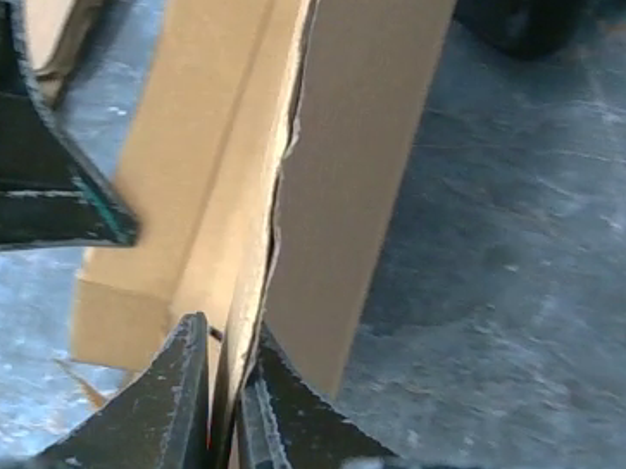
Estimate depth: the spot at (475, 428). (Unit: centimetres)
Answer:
28 cm
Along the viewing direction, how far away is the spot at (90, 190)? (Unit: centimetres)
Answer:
30 cm
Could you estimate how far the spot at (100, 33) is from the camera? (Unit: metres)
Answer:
0.45 m
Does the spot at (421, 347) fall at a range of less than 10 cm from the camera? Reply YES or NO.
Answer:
NO
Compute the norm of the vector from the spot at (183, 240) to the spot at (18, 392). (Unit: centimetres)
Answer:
13 cm
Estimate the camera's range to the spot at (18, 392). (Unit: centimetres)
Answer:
37 cm
